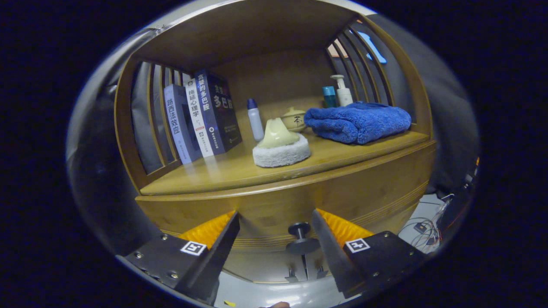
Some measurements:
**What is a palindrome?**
A palindrome is a word or phrase that reads the same forwards and backwards.

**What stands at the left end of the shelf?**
A few upright books

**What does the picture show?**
A gripper with orange-lined fingers faces a wooden shelf holding books, bottles and a folded blue towel.

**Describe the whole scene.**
A fisheye view shows a wooden cabinet with an open shelf above a drawer that has a dark round knob. Books, bottles, a lidded jar, a pale object on a fluffy white base and a blue towel sit on the shelf. Two dark gripper fingers with orange pads and square markers reach in from below.

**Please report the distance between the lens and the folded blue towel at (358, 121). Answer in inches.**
6.1 inches

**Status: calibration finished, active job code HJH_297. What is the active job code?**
The active job code is HJH_297.

